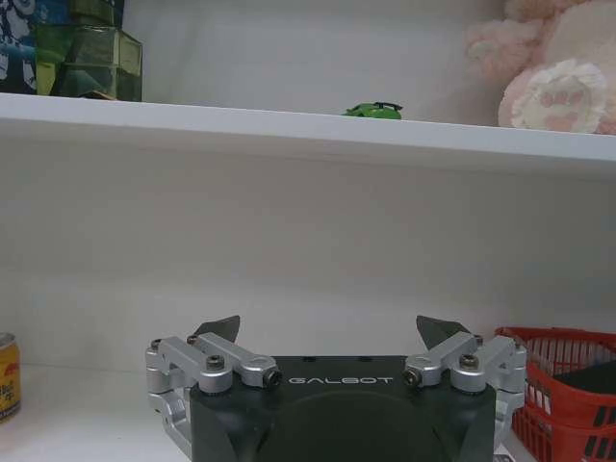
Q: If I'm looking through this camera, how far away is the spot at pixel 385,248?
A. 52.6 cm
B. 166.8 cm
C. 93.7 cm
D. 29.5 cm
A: A
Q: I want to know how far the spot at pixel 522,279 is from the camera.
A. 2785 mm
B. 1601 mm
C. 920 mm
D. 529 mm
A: D
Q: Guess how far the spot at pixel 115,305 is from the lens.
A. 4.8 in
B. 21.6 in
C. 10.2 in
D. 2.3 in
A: B
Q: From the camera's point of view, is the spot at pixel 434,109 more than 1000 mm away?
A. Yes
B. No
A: B
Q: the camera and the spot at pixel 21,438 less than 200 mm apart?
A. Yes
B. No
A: B
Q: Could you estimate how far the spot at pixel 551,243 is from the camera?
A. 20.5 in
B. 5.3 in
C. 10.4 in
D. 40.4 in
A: A
